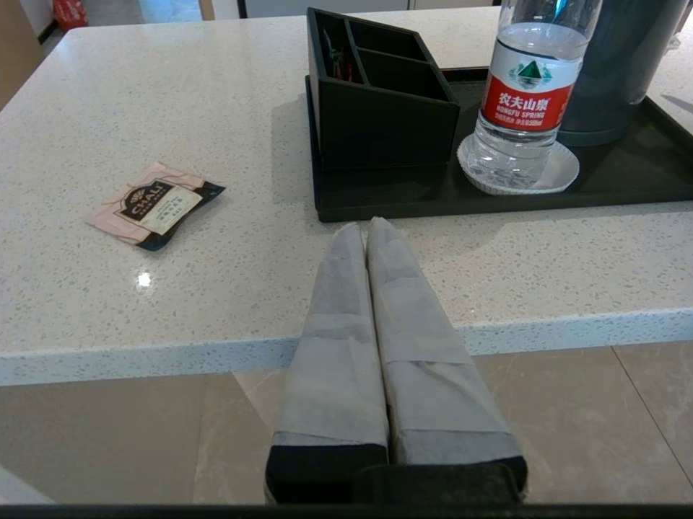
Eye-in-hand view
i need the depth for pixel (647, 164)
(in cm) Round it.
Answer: 45 cm
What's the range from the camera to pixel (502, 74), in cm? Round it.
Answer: 36 cm
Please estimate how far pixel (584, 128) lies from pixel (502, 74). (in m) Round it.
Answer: 0.14 m
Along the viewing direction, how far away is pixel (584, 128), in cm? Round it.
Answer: 45 cm
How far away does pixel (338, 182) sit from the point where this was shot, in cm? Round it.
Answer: 42 cm
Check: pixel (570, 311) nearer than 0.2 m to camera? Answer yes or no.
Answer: no
